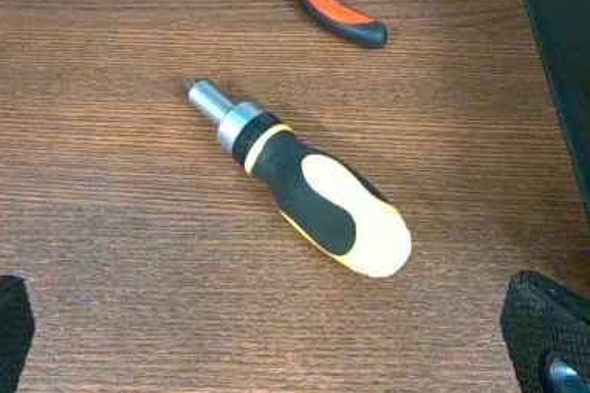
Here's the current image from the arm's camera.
Input: Which way is the yellow-and-black screwdriver at [336, 209], left or right of the gripper jaws? Return JSON.
Output: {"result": "right"}
Input: Along the approach direction, how far is the yellow-and-black screwdriver at [336, 209] past the fingertips (cm)? Return JSON.
Output: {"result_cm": 7.1}
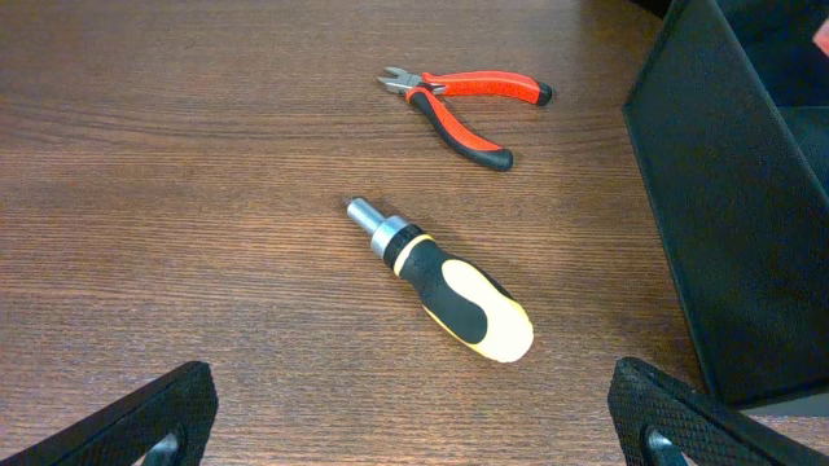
Input: Which way is the yellow-and-black screwdriver at [470, 304], left or right of the gripper jaws? Return JSON.
Output: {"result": "right"}
Input: Along the approach direction, how far is the yellow-and-black screwdriver at [470, 304] past the fingertips (cm)? Return JSON.
Output: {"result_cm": 7.2}
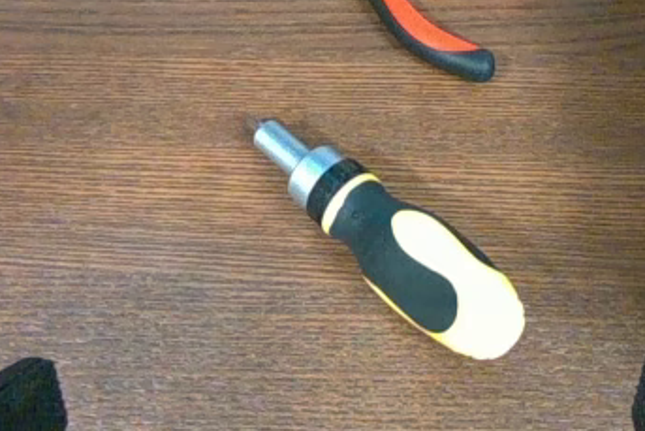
Input: Which way is the yellow-and-black screwdriver at [433, 275], left or right of the gripper jaws? Return JSON.
Output: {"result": "right"}
Input: Along the approach direction, how far is the yellow-and-black screwdriver at [433, 275] past the fingertips (cm)? Return JSON.
Output: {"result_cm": 7.2}
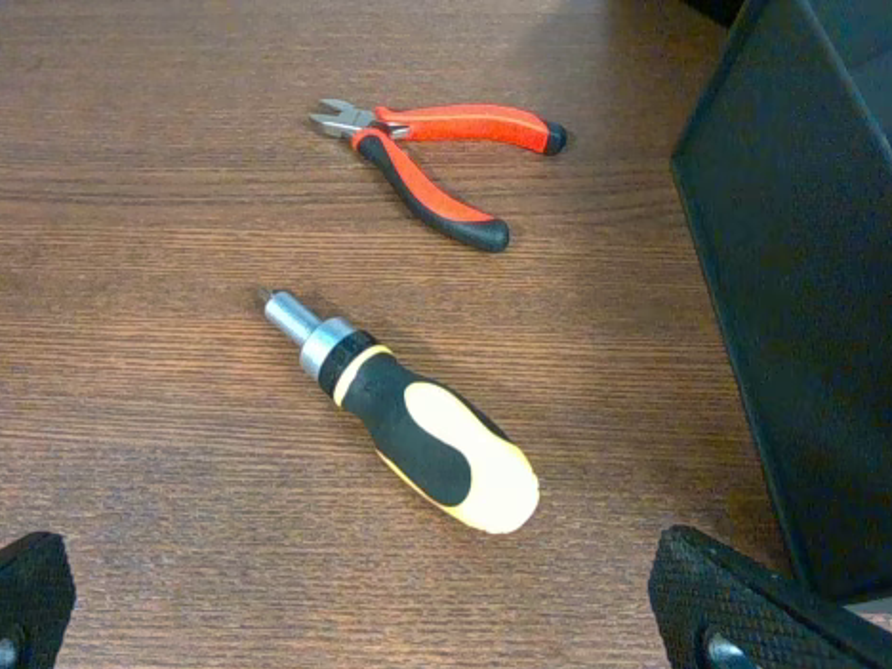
Input: Which way is the yellow-and-black screwdriver at [446, 448], left or right of the gripper jaws? Return JSON.
Output: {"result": "right"}
Input: Along the approach direction, how far is the yellow-and-black screwdriver at [446, 448] past the fingertips (cm)? Return JSON.
Output: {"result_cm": 7.2}
